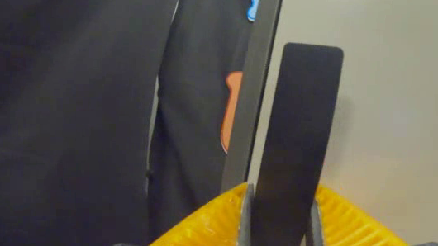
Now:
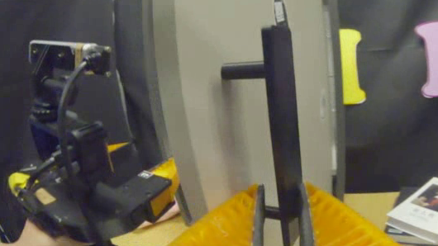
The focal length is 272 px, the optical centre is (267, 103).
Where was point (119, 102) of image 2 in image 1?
[148, 101]
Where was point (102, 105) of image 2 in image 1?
[123, 103]
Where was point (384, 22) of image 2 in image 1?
out of view
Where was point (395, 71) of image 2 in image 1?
out of view
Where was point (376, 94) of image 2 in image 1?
out of view
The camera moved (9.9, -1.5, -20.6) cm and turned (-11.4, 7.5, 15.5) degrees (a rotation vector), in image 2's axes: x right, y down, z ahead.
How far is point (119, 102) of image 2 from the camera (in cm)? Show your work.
Match in image 1: (148, 101)
Lens distortion: too large to triangulate
Estimated depth ≈ 81.4 cm
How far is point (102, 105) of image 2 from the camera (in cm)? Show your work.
Match in image 1: (123, 103)
Lens distortion: too large to triangulate
Estimated depth ≈ 76.6 cm
